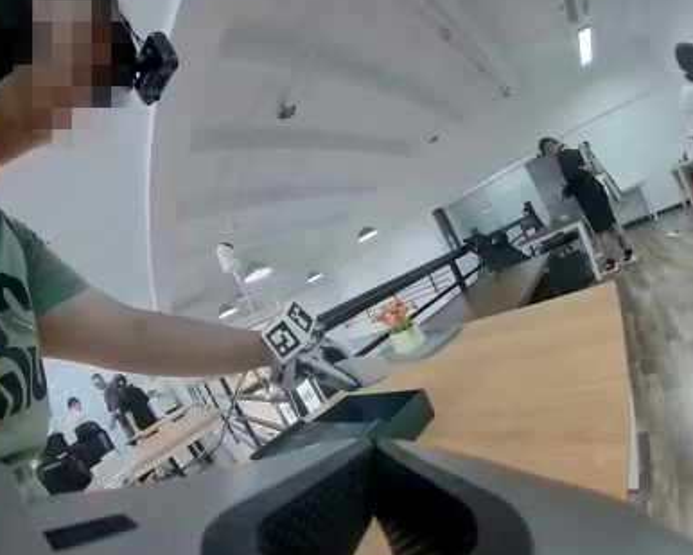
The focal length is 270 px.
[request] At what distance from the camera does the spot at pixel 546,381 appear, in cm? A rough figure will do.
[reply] Roughly 35 centimetres.
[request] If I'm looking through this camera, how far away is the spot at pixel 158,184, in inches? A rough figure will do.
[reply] Roughly 58 inches.
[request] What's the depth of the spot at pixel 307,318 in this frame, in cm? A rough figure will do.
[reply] Roughly 50 centimetres.
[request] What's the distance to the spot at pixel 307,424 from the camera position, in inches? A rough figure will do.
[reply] Roughly 20 inches.
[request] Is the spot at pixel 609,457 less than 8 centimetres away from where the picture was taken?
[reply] No.
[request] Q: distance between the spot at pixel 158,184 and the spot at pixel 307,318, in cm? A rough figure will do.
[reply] Roughly 158 centimetres.
